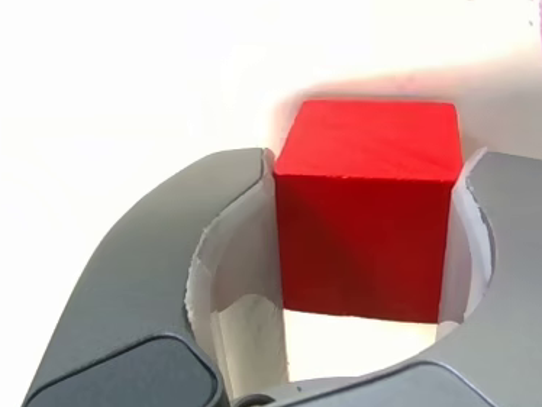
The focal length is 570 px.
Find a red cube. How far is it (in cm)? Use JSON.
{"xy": [335, 235], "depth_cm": 12.1}
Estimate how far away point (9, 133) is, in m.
0.190
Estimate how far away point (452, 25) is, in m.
0.139
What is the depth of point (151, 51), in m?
0.161
